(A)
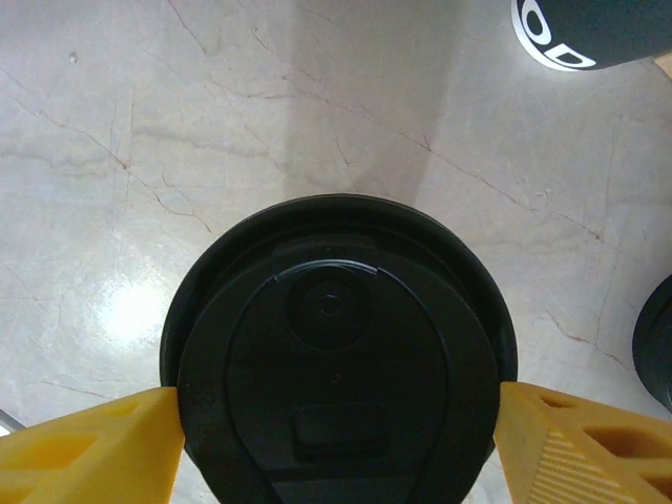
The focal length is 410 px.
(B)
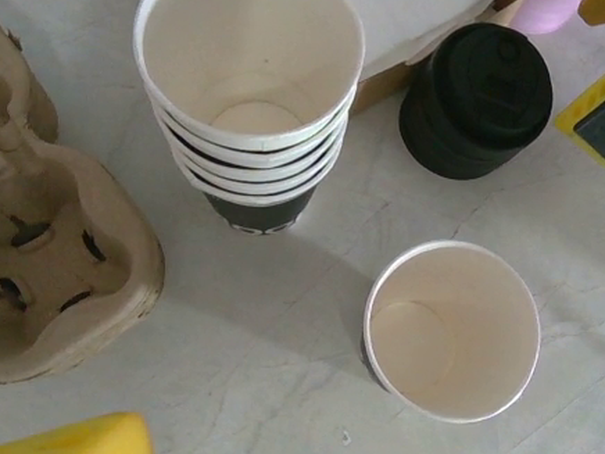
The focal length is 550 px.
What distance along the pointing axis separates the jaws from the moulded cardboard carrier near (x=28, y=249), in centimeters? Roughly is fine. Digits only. 20
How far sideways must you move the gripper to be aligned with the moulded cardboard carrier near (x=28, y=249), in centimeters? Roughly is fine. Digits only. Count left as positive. +20
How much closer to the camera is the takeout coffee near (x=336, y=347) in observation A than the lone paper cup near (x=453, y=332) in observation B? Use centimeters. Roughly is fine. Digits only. 29
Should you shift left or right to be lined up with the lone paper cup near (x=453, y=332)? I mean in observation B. right
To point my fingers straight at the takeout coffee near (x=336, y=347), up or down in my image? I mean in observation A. up
